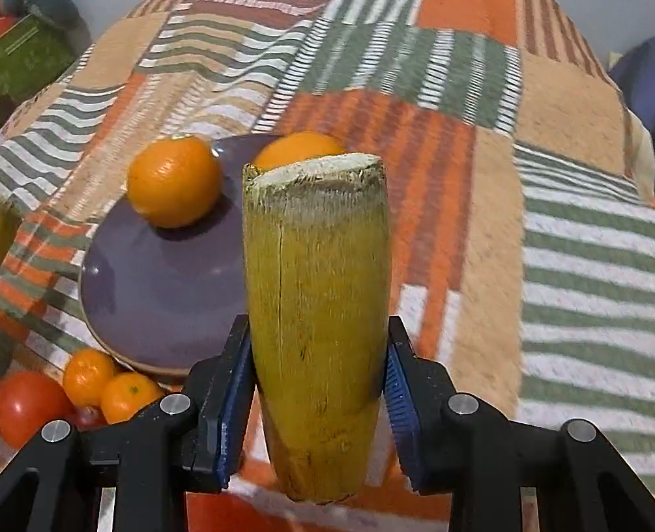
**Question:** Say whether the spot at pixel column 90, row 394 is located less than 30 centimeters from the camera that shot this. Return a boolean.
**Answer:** True

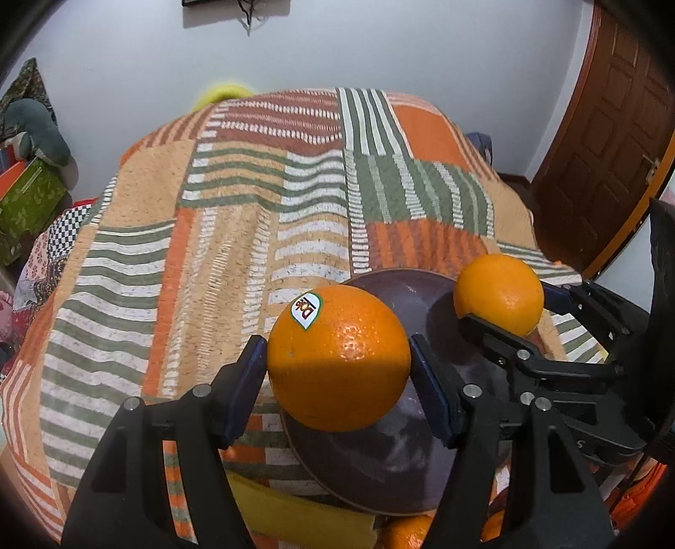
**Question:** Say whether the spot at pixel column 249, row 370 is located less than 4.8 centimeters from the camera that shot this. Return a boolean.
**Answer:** False

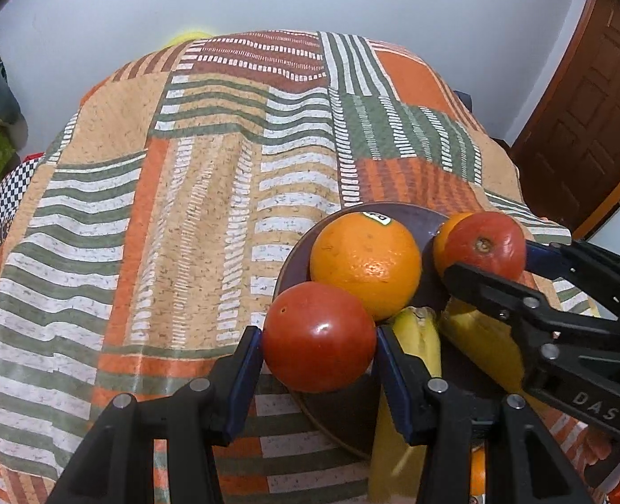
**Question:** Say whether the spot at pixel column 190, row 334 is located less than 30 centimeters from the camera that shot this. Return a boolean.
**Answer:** True

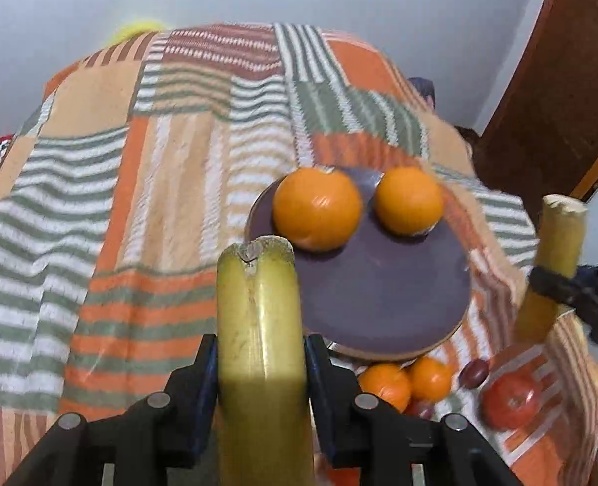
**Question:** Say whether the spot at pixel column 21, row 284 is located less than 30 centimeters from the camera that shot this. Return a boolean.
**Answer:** True

